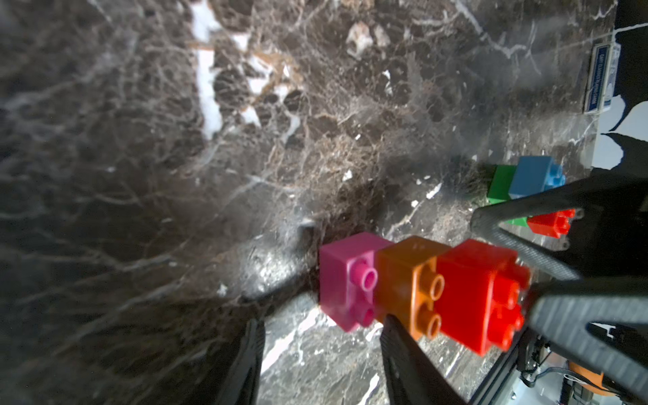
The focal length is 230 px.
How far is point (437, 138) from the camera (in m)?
0.151
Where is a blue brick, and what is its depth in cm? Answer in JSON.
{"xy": [538, 176], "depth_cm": 17.1}
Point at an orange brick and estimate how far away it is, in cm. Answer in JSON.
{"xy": [408, 290], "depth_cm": 8.6}
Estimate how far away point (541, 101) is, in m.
0.252
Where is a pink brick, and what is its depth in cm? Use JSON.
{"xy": [347, 272], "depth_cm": 9.3}
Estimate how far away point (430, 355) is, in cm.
18.8
